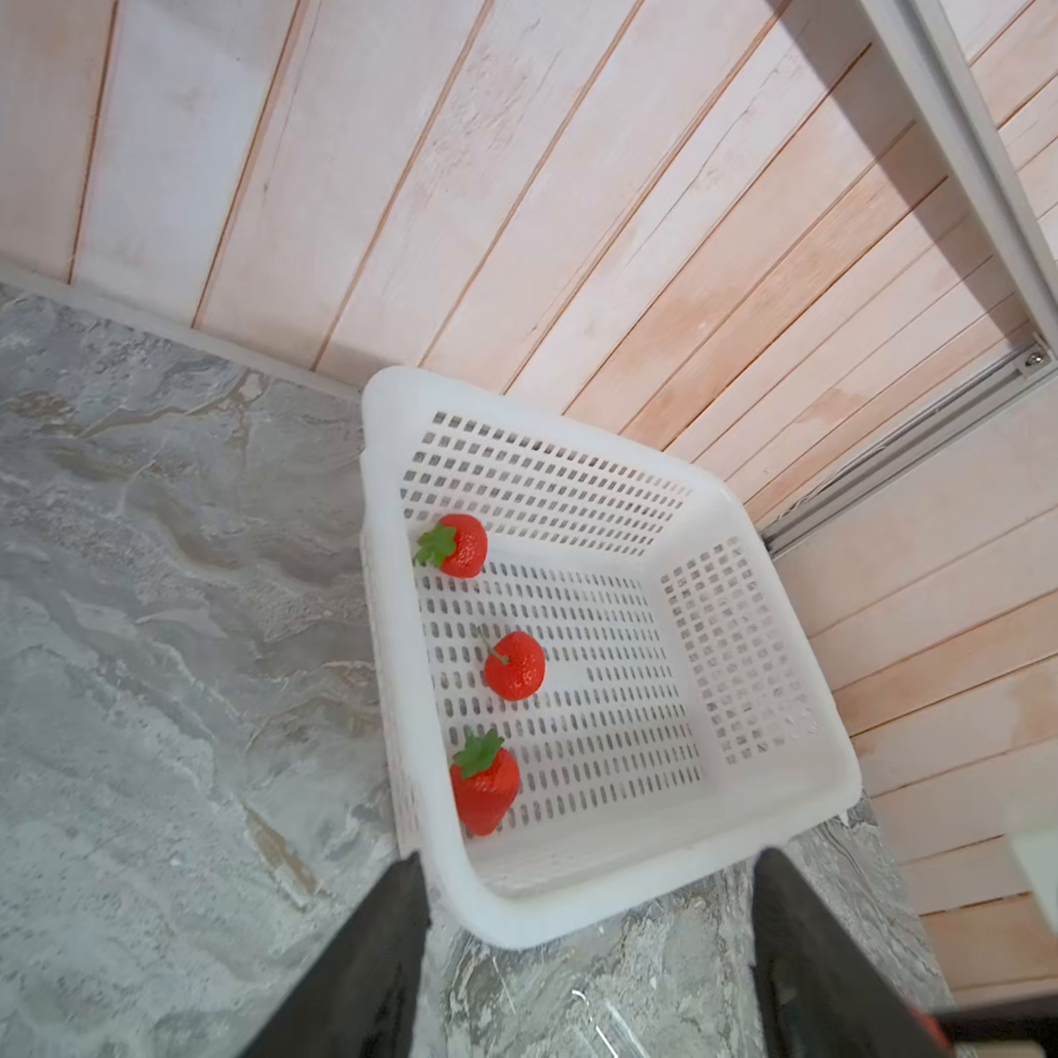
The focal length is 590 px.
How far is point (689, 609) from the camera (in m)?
0.517
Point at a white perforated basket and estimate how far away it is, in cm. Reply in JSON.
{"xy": [676, 743], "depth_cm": 46.7}
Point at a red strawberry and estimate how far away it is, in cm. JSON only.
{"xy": [453, 545], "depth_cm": 36.9}
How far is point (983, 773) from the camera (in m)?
0.631
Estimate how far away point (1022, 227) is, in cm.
45.3
